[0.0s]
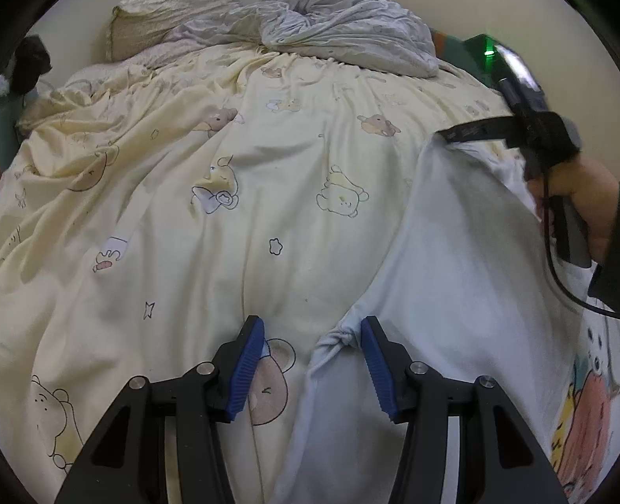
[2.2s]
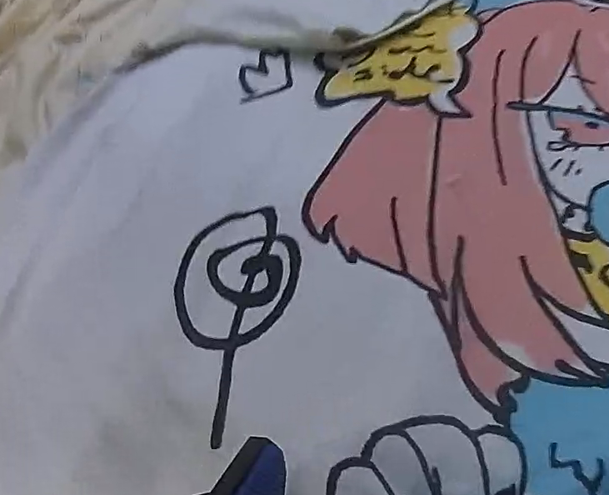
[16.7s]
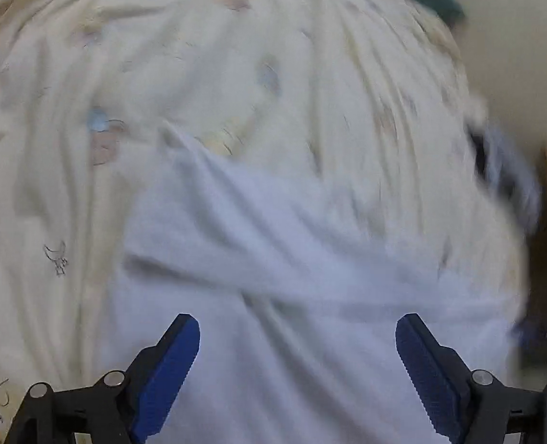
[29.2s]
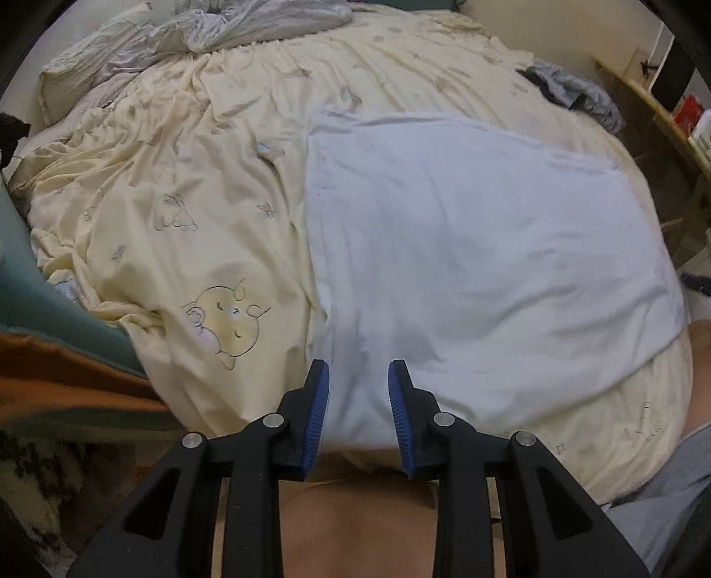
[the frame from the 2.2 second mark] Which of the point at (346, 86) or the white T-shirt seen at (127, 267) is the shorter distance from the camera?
the white T-shirt seen at (127, 267)

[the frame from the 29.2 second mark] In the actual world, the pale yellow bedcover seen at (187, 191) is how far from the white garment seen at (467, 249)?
31.3 cm

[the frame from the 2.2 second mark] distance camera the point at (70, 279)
19.1 cm

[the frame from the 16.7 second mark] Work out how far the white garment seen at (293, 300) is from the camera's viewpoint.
19.8 cm

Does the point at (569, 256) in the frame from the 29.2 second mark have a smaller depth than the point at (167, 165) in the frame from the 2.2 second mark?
no

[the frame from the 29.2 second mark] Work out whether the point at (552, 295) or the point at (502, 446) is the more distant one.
the point at (552, 295)

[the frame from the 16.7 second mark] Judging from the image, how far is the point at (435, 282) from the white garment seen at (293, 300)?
19.0 cm

